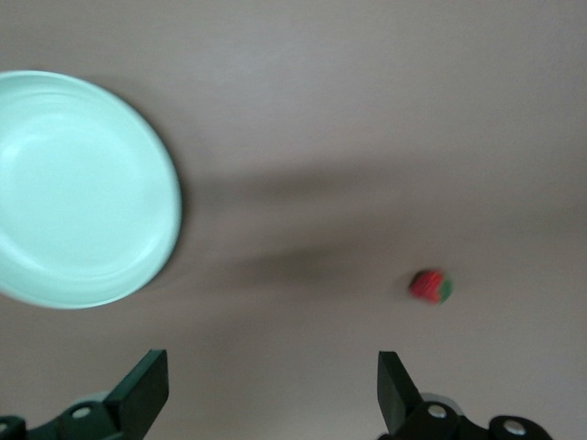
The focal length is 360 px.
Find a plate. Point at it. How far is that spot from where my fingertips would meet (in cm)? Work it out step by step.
Where the fingertips would meet: at (274, 358), depth ≈ 16.4 cm
Plate: at (90, 205), depth ≈ 31.5 cm
Forward = object depth - fingertip depth = 31.5 - 16.4 = 15.1 cm
Right of the fingertips ≈ -17.3 cm
Down from the fingertips ≈ -7.8 cm
Straight-line distance = √(forward² + right² + down²) = √(15.1² + (-17.3)² + (-7.8)²) = 24.3 cm
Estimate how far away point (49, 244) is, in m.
0.321
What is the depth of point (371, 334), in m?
0.365
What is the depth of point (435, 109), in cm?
30.8
